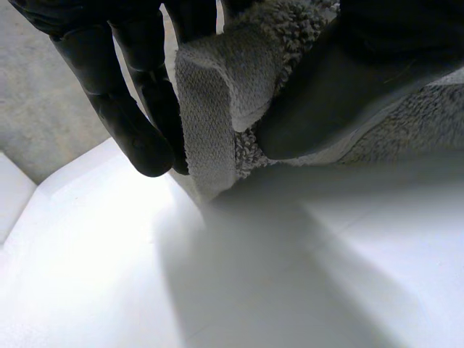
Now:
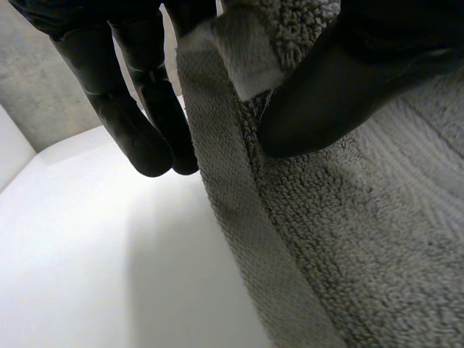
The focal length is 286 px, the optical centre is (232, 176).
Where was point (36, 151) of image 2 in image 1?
[36, 184]
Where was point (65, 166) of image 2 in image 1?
[68, 191]
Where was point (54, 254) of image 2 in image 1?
[78, 261]
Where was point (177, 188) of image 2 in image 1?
[173, 187]
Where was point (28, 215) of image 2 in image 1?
[46, 238]
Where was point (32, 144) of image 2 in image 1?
[32, 178]
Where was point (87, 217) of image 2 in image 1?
[100, 228]
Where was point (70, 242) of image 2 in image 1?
[90, 249]
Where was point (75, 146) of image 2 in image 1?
[73, 171]
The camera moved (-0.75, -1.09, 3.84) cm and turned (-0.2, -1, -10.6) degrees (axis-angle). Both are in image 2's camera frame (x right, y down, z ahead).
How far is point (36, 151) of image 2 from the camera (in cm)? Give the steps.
In image 1: (36, 184)
Lens distortion: small
Corrected for the turn = (36, 184) rotated by (0.2, 1, 10.6) degrees = (45, 148)
Shift in x = 45 − 36 = 9 px, too small to triangulate
Estimated depth ≈ 55.8 cm
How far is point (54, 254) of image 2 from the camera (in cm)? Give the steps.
In image 1: (78, 261)
Lens distortion: small
Corrected for the turn = (78, 261) rotated by (0.2, 1, 10.6) degrees = (72, 230)
Shift in y = 230 − 254 = -24 px
Pixels from centre = 230 − 176 = 54 px
Depth = (focal length × move down − pixels from centre × move ahead) / shift = (286 × (-1.09) − 54 × 3.84) / (-24) = (-311.74 − 207.36) / (-24) = -519.1 / (-24) = 21.6 cm
